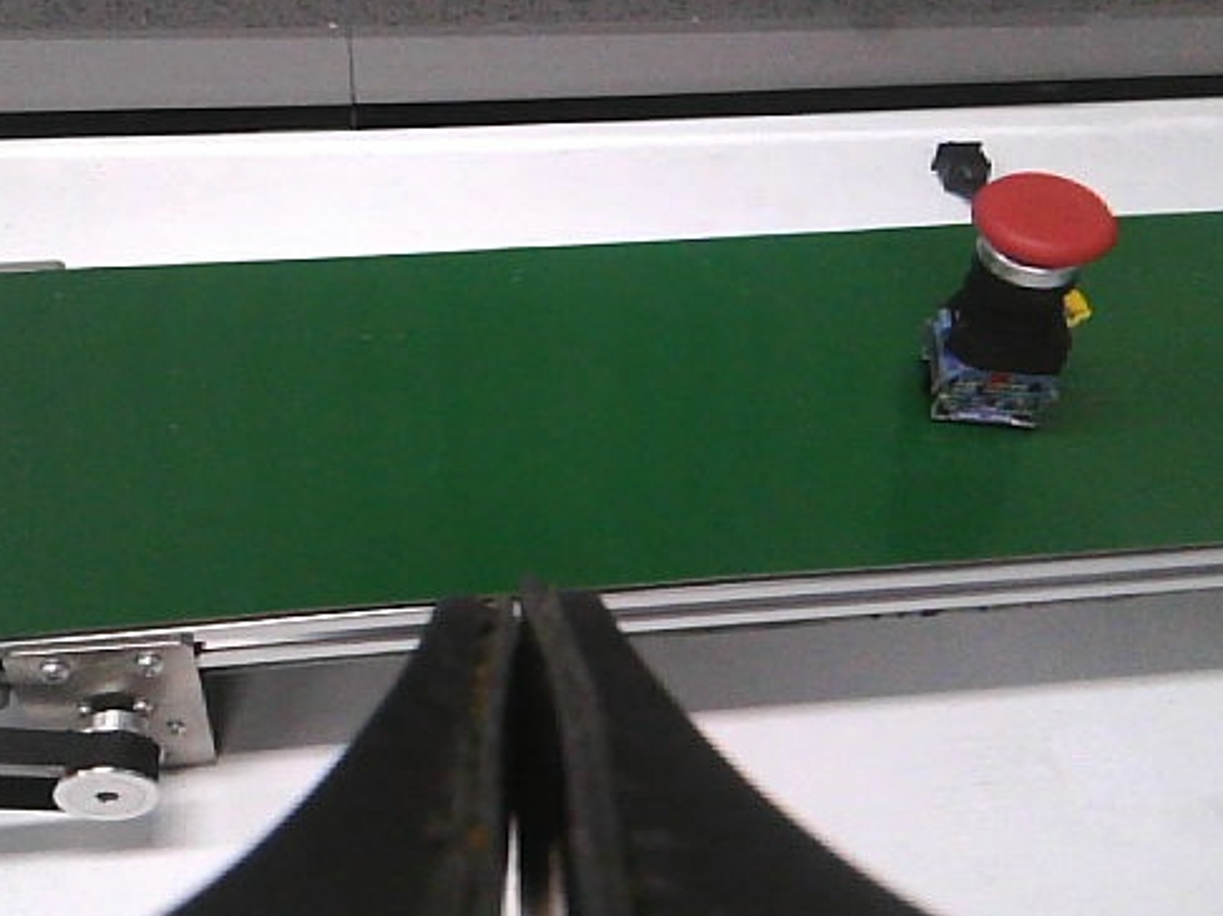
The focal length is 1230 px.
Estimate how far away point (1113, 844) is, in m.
0.370
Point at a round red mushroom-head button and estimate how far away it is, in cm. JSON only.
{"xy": [1043, 220], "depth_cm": 34.7}
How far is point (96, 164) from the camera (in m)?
0.580
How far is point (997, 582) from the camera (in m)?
0.357
